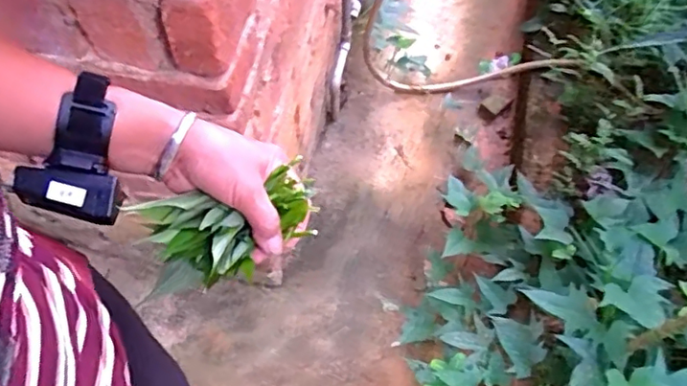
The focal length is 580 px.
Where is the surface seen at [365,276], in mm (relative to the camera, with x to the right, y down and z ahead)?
(50, 191, 1330)

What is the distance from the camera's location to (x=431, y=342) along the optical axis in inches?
47.75

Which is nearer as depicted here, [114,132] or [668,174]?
[114,132]

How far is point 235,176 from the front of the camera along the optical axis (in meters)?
0.429

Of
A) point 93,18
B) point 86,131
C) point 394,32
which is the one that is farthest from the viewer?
point 394,32

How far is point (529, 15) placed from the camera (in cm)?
163.7

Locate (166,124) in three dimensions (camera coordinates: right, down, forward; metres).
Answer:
(-0.129, -0.049, 0.420)

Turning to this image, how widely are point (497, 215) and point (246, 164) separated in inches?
34.15

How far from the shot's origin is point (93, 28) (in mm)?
561

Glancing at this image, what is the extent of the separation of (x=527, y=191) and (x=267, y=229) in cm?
92.8

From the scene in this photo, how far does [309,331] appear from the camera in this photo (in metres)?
1.243

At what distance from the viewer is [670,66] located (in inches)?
47.94

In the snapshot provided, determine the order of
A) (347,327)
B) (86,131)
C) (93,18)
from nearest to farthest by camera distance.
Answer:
(86,131) < (93,18) < (347,327)

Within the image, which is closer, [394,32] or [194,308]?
[194,308]

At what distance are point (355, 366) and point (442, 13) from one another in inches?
40.23

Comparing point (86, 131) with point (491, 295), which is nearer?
point (86, 131)

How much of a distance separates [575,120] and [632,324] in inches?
23.73

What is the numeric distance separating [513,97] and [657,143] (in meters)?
0.393

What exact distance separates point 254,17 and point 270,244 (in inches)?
12.27

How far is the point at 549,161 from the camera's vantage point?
1345 millimetres

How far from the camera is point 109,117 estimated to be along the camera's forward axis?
40.5 centimetres

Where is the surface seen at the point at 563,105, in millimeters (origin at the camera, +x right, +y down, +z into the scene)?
(528, -209, 1398)

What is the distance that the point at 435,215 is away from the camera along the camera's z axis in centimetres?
137.6
